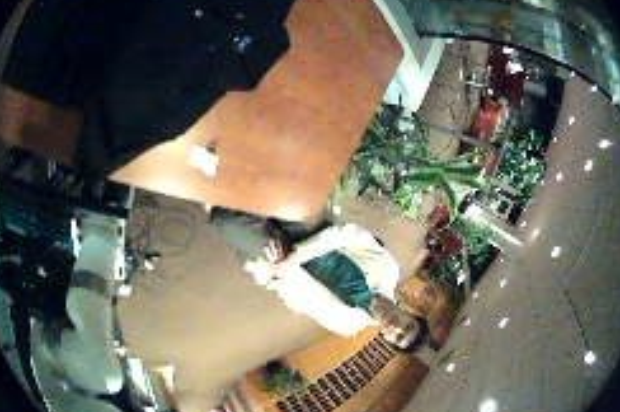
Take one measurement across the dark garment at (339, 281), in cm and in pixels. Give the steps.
True size ≈ 16.7 cm
Edge pixels: (331, 292), (354, 264)
Size in pixels = √((354 − 331)² + (292 − 264)²) = 36 px
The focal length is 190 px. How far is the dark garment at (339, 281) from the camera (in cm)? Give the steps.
Depth = focal length × true size / size in pixels = 190 × 16.7 / 36 = 88.1 cm
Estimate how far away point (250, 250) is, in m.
0.699
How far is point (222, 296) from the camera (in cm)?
154.7
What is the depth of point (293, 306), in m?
0.882
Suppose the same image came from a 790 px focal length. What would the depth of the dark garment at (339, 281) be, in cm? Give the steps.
Depth = focal length × true size / size in pixels = 790 × 16.7 / 36 = 366.5 cm
